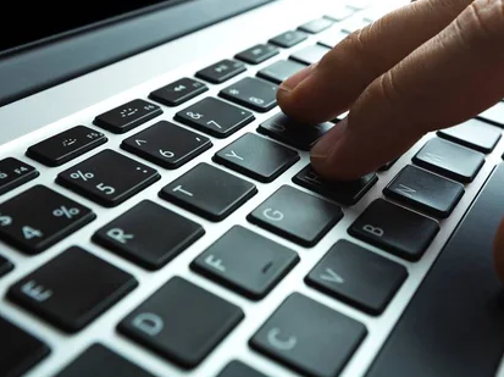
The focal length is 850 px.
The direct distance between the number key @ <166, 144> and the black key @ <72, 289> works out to 0.044 meters.
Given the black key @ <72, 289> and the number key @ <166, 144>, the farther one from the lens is the number key.
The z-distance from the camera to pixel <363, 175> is 0.166 meters.
